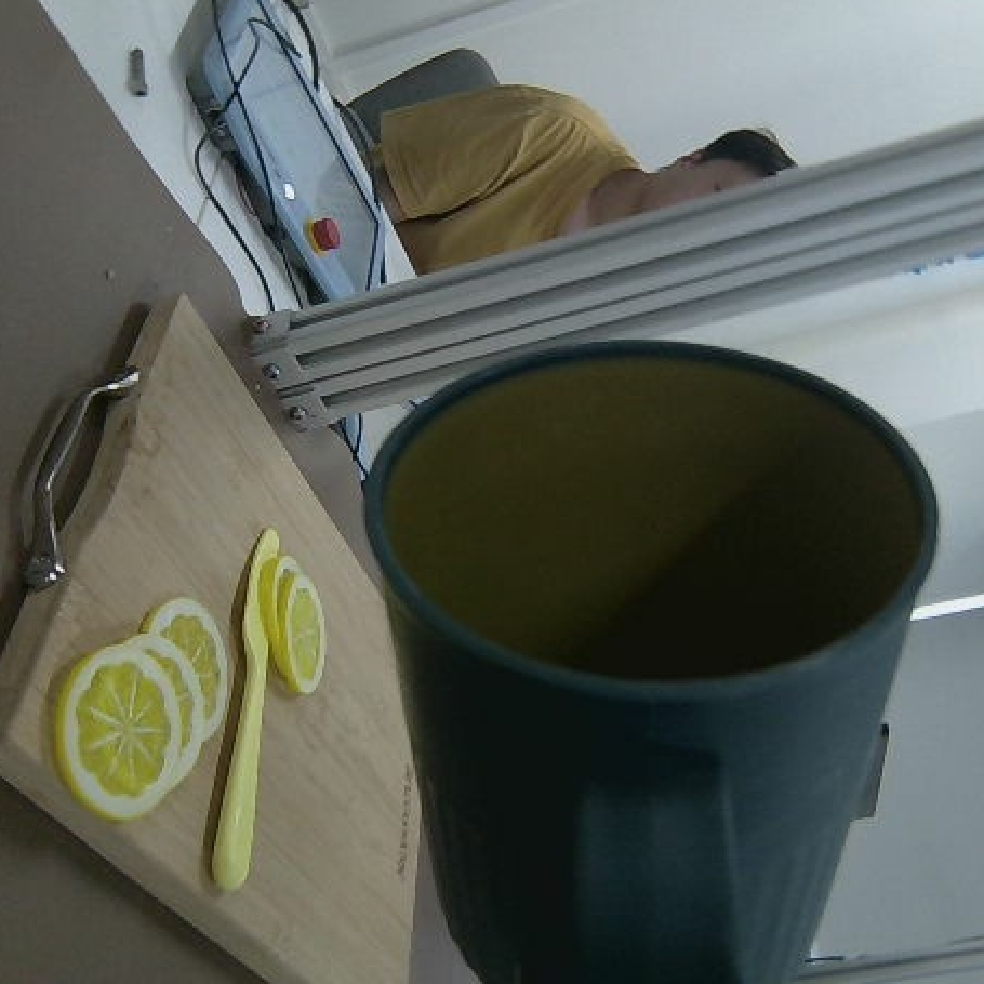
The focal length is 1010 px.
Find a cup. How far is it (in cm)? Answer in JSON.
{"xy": [654, 552], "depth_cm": 17.1}
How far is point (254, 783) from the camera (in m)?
0.42
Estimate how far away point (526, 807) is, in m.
0.12
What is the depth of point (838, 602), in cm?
14.9
